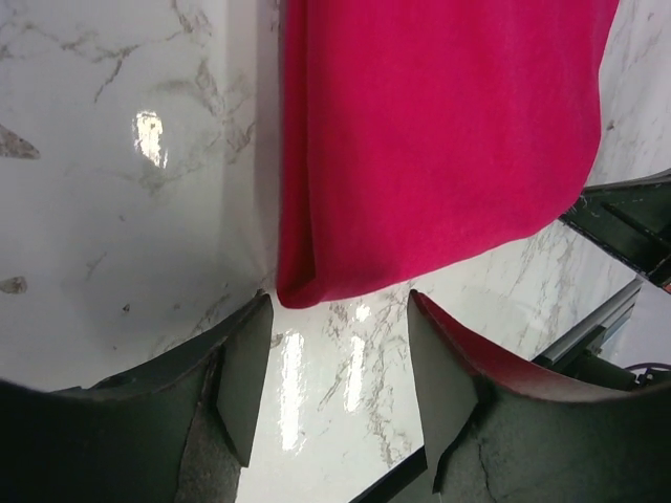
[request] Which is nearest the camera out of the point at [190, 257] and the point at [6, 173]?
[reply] the point at [6, 173]
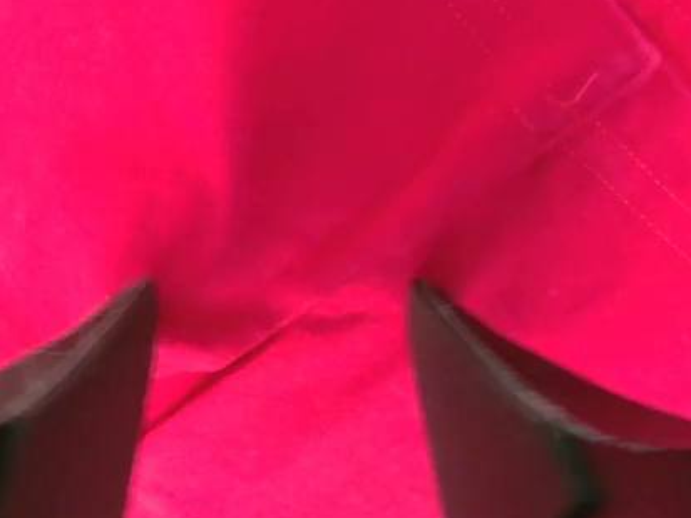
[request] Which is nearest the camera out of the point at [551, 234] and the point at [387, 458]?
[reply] the point at [551, 234]
